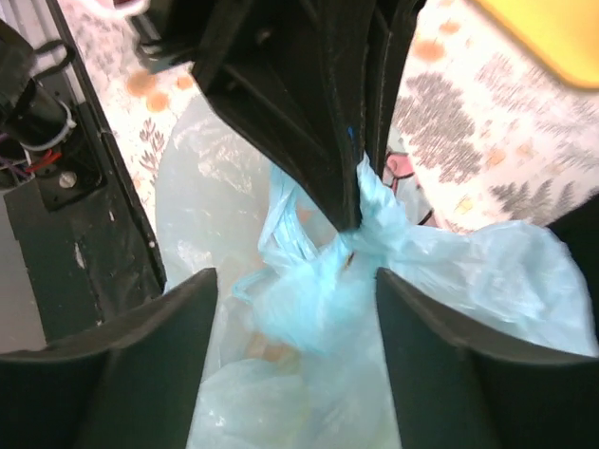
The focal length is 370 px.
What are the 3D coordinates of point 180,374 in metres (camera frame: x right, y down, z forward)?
(-0.033, 0.042, 0.104)

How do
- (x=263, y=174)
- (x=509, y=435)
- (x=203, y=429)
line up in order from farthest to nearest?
1. (x=263, y=174)
2. (x=203, y=429)
3. (x=509, y=435)

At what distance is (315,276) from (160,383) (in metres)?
0.076

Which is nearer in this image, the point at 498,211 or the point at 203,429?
the point at 203,429

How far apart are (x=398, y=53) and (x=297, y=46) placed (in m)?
0.032

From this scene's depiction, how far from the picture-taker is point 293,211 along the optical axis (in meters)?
0.171

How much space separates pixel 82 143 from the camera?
41.6cm

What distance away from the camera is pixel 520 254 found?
13.4 cm

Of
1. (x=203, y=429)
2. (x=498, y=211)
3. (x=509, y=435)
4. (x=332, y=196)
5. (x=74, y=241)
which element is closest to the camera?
(x=509, y=435)

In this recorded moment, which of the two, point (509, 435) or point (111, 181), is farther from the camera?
point (111, 181)

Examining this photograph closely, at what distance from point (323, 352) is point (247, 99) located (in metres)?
0.108

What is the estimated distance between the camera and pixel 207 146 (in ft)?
0.830

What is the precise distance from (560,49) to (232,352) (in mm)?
426

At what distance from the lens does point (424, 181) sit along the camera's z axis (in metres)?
0.351

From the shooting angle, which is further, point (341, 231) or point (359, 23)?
point (341, 231)

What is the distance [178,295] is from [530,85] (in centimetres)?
40.6

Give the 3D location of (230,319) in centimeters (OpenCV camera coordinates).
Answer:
(-4.1, 5.6, 21.8)

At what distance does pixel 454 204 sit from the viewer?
0.340 m

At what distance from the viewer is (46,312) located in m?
0.357

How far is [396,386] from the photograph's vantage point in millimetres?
117

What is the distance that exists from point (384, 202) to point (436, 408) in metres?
0.069

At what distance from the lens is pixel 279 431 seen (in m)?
0.184

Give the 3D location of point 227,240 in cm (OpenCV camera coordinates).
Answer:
(-4.6, 1.0, 23.6)
